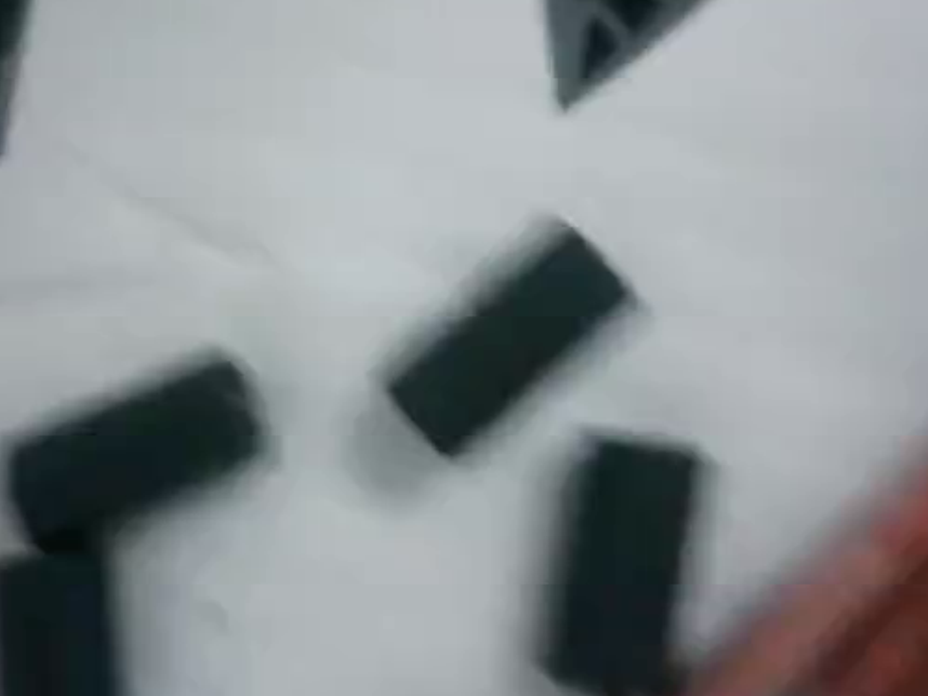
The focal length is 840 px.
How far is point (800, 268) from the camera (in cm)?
23.3
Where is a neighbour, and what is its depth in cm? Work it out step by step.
Position in the image: (616, 553)
Edges: (556, 563), (681, 578)
Span in pixels = sqrt((681 - 556)^2 + (578 - 563)^2) = 126 px
Physical span ≈ 3.0 cm
Distance from the camera = focal length * physical span / span in pixels = 840 * 3.0 / 126 = 20.0 cm
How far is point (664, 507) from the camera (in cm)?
20.3
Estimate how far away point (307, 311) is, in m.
0.255
